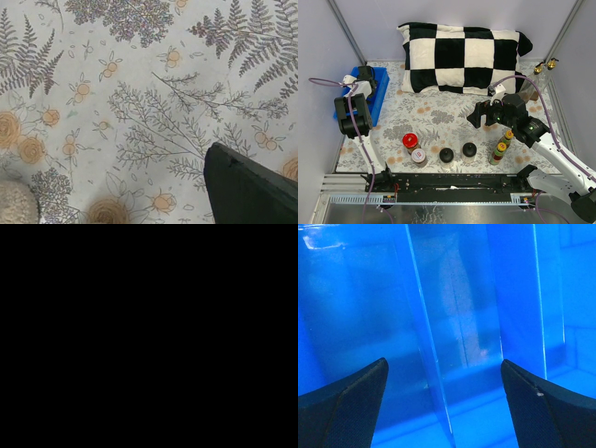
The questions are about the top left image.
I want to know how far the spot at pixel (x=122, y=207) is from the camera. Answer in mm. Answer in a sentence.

The depth is 367 mm.

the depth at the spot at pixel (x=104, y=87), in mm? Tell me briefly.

390 mm, roughly.

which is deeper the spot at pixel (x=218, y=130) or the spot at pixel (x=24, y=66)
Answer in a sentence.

The spot at pixel (x=24, y=66) is the farther one.

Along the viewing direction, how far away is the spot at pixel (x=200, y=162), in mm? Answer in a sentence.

I'd say 358 mm.

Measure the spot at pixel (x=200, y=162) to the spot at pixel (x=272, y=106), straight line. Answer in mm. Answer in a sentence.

The distance is about 76 mm.

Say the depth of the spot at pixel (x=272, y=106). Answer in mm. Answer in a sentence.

The camera is 353 mm from the spot at pixel (x=272, y=106).

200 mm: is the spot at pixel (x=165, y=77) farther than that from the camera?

Yes.

